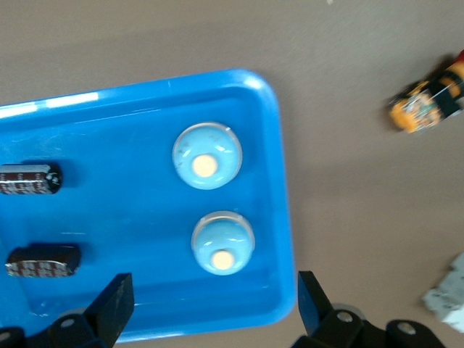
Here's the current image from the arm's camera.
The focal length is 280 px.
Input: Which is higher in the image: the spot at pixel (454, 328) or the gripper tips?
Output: the gripper tips
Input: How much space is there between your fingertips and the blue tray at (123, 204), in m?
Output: 0.17 metres
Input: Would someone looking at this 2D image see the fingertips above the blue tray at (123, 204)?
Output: no
